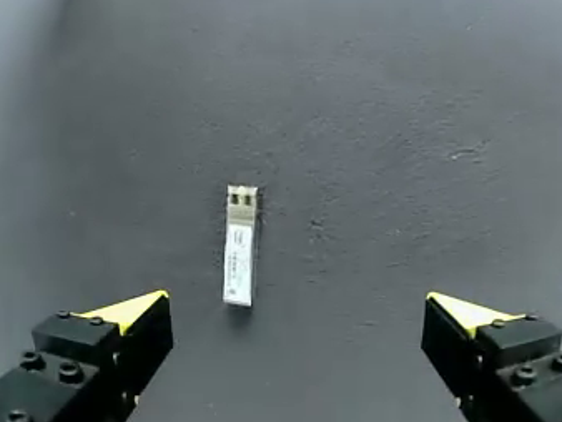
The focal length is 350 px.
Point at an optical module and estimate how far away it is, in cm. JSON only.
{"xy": [241, 246], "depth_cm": 15.7}
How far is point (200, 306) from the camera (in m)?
0.16
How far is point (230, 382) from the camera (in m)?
0.16
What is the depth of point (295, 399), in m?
0.15
